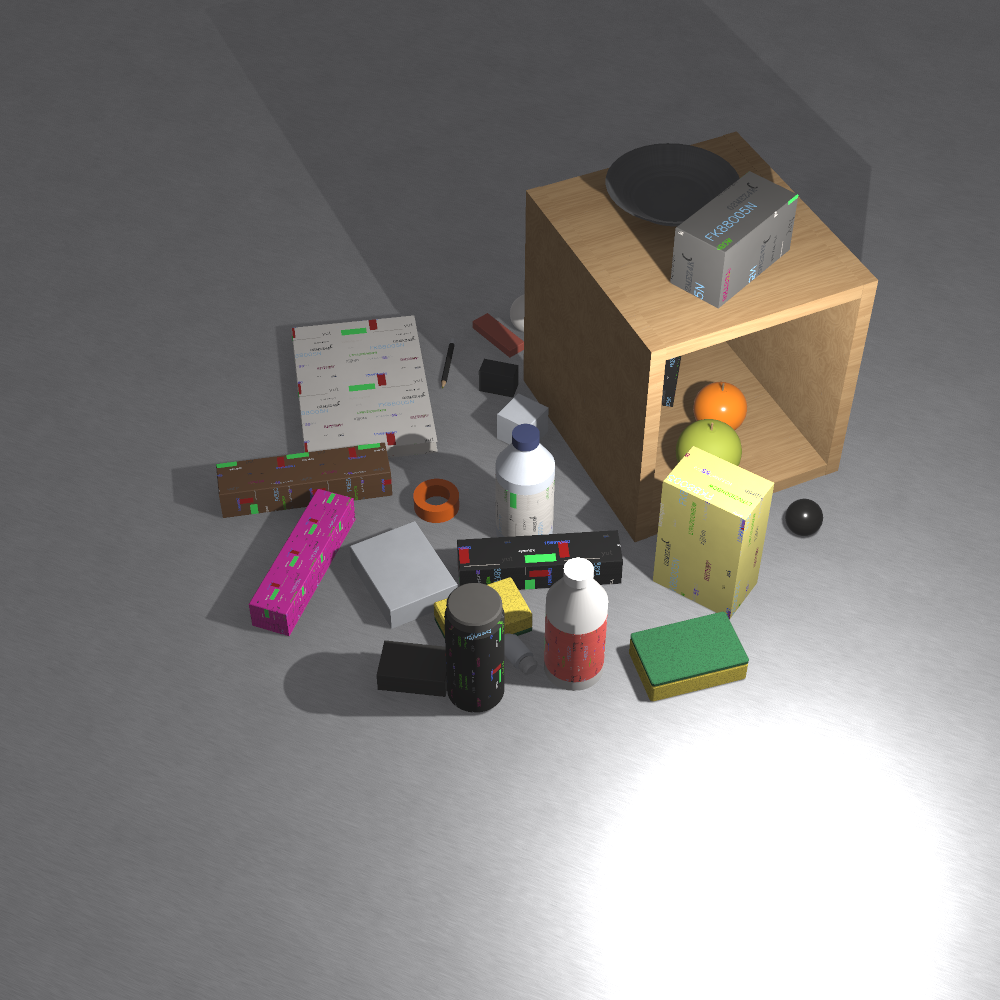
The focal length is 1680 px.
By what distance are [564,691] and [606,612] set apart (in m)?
0.115

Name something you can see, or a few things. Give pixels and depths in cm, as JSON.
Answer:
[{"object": "box", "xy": [402, 573], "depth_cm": 184.6}, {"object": "cube", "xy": [521, 414], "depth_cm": 199.8}]

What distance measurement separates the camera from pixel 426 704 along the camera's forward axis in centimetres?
176.4

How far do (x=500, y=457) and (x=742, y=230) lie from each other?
0.360 metres

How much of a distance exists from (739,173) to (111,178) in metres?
0.955

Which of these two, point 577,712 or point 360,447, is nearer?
point 577,712

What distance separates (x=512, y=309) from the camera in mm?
2140

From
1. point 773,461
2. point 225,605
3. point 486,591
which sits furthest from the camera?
point 773,461

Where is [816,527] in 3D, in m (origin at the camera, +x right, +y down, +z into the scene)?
(0.358, 0.031, 1.902)

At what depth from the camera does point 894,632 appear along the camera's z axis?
6.003 feet

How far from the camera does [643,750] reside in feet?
5.659

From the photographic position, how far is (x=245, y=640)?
1.822 metres

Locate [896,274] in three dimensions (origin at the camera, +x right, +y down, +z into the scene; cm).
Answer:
(52.9, -30.1, 224.4)

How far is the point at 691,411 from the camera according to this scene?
6.691 ft

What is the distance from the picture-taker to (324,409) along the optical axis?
2040 millimetres

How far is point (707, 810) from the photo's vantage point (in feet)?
5.499

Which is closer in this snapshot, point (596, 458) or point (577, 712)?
point (577, 712)

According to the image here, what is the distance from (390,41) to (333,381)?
79.9cm
